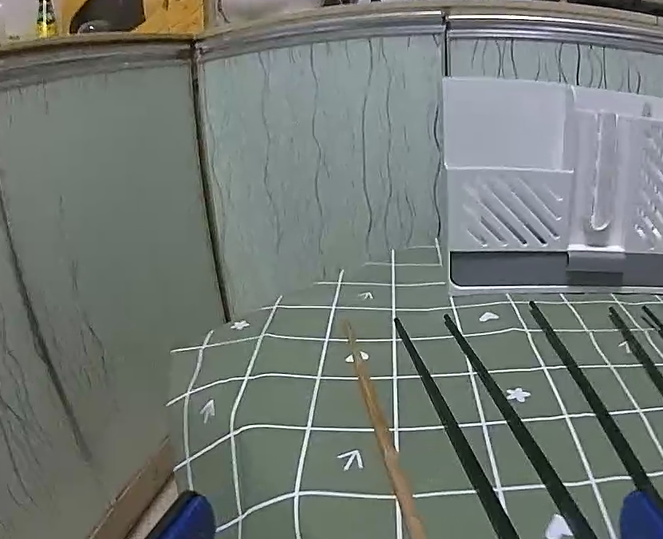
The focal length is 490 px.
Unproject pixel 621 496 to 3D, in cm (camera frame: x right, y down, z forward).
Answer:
(13.7, 10.5, 18.5)

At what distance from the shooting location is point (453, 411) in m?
0.26

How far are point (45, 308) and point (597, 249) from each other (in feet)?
2.12

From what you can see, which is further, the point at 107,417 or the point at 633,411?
the point at 107,417

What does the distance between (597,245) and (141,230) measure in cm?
66.6

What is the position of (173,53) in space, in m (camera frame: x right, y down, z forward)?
(-0.292, -0.393, 0.793)

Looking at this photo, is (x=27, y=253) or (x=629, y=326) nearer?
(x=629, y=326)

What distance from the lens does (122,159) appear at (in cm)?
71.4

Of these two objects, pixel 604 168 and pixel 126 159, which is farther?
pixel 126 159

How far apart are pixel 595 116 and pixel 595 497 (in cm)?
29.4

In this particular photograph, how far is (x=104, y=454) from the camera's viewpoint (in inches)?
26.45

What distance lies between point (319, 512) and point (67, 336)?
554 mm

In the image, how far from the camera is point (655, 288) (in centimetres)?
37.8

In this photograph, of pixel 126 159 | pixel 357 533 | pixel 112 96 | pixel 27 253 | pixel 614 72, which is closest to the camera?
pixel 357 533

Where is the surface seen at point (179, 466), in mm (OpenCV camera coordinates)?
(-104, 123, 293)

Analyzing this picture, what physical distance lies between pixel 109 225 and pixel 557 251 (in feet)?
2.02

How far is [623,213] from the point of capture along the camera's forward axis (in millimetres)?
364

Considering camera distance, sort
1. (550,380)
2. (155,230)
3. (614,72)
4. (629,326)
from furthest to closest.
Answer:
(155,230) → (614,72) → (629,326) → (550,380)

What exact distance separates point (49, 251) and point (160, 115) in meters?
0.32

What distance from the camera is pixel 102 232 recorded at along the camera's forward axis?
0.68 meters

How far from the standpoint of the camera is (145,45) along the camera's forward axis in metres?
0.72

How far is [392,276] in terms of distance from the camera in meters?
0.46

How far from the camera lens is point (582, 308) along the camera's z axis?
14.30 inches
